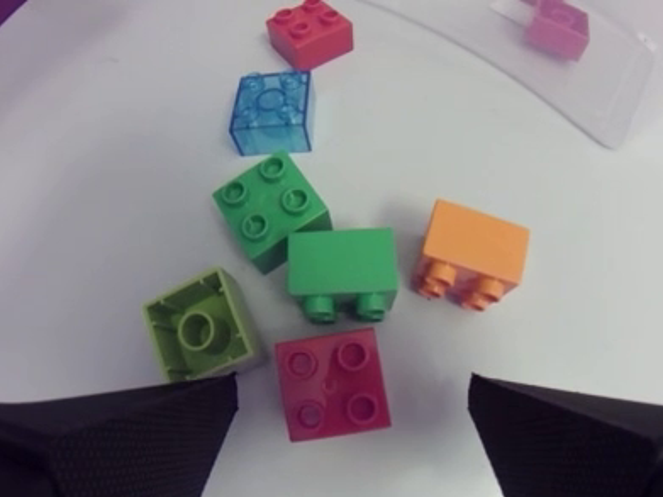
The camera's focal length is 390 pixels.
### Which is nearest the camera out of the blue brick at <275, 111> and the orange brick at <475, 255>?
The orange brick.

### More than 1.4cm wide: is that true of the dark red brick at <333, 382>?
Yes.

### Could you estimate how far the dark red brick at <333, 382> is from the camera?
11.3cm.

